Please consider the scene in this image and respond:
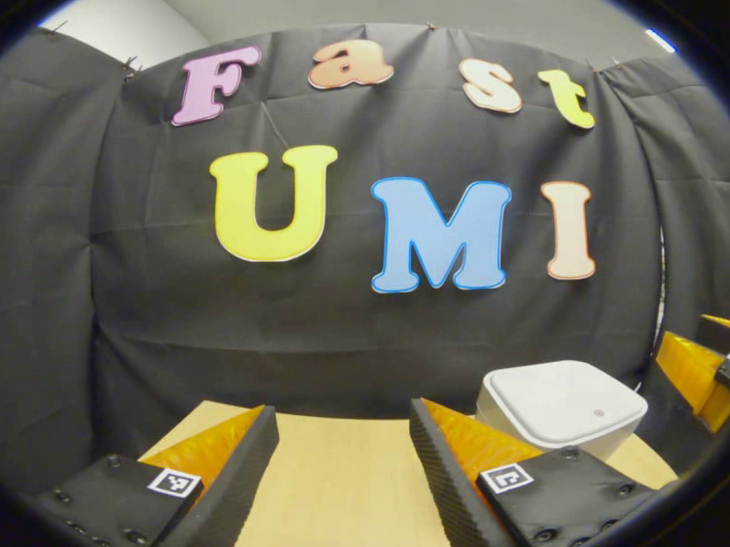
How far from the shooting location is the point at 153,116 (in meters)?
0.734

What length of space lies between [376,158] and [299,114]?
0.980 feet

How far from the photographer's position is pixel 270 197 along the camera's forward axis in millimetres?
776

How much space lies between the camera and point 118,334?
742 mm

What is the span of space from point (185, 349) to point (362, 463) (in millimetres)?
642

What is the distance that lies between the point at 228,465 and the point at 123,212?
106.8 centimetres

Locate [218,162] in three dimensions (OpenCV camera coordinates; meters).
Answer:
(-0.441, -0.391, 0.759)

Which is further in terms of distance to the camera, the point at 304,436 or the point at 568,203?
the point at 568,203

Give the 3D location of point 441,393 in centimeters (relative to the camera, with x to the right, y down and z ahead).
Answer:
(24.3, 41.7, 81.5)

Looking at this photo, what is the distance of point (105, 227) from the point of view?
0.731 m

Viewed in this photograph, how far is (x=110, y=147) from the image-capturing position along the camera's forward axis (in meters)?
0.719

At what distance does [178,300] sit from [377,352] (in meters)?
0.625

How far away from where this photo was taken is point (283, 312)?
784 millimetres

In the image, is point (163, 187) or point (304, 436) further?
point (163, 187)

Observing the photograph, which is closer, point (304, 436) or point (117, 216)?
point (304, 436)

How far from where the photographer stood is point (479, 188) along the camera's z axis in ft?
2.631

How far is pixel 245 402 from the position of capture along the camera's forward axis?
78.0 cm

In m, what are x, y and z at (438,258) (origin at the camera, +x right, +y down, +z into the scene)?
(0.207, -0.046, 0.800)

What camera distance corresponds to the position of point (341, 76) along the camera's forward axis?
78.4 centimetres

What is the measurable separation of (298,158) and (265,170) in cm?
10.4

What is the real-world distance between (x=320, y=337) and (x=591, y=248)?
0.970 m
